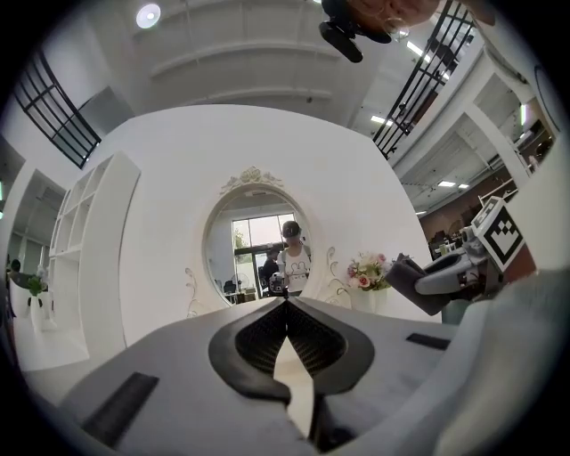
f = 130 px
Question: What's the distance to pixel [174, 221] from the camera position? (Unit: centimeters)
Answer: Around 56.3cm.

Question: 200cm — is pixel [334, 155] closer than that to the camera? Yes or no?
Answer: Yes.

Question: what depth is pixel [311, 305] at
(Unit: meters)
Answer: Around 0.089m.

